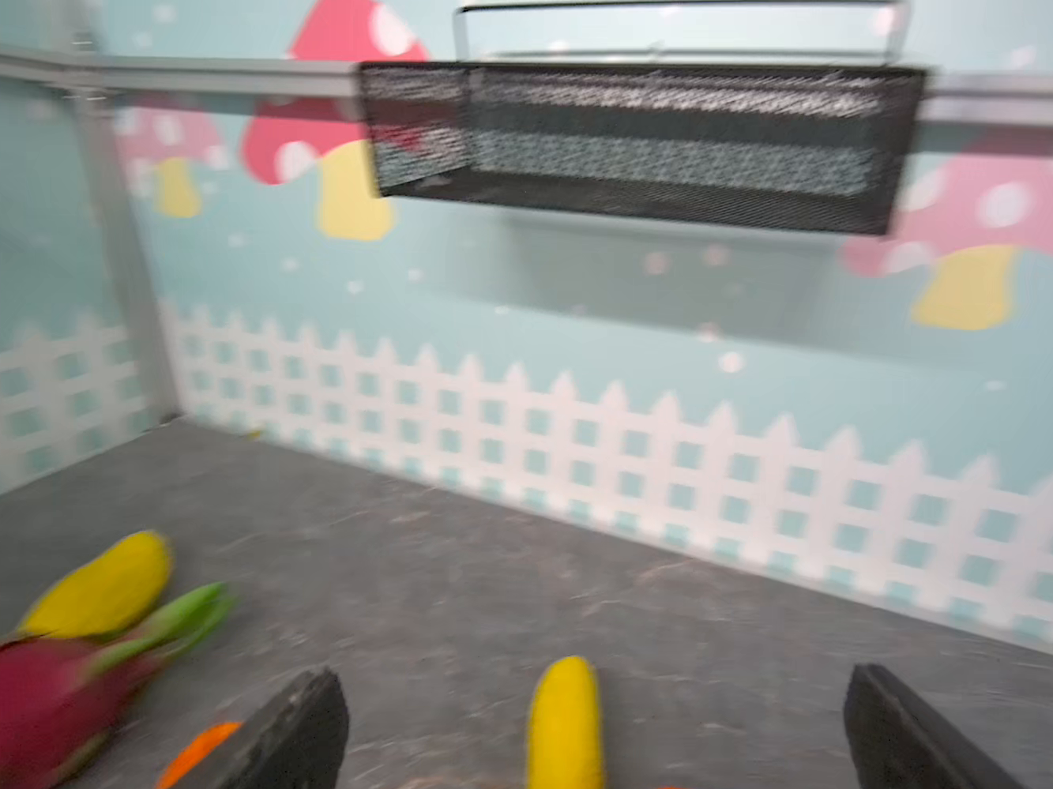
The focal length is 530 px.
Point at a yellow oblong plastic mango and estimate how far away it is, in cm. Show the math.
Location: (568, 780)
Opposite edges: (528, 762), (603, 762)
Size in pixels = 603 - 528 = 75 px
Physical size ≈ 4.7 cm
Depth = focal length * physical size / size in pixels = 530 * 4.7 / 75 = 33.2 cm
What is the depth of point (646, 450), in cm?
60.6
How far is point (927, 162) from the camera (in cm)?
43.8
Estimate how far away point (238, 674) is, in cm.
41.0
